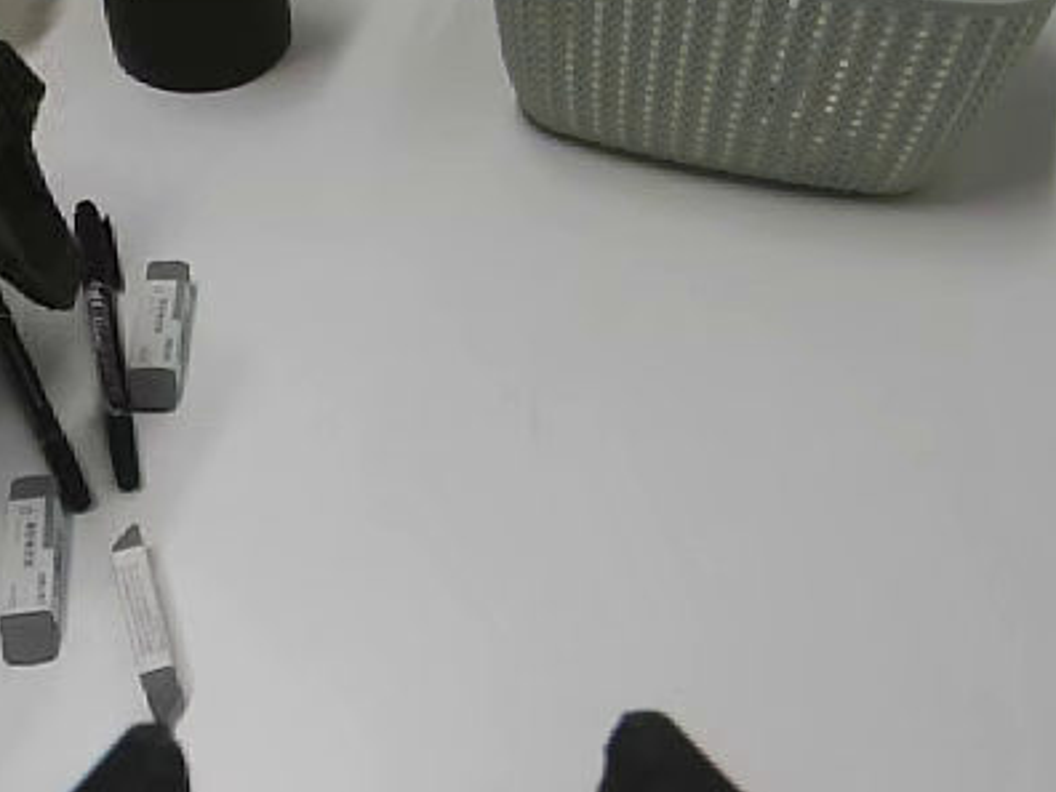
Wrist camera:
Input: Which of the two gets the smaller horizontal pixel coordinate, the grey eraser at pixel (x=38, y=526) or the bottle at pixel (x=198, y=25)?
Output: The grey eraser.
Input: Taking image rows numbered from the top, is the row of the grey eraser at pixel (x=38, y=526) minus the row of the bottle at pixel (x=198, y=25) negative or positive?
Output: Positive.
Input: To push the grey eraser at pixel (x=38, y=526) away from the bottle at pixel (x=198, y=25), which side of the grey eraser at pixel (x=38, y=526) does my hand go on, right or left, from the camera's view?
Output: Right.
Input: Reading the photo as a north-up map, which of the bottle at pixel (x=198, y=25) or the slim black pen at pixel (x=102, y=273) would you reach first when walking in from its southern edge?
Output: The slim black pen.
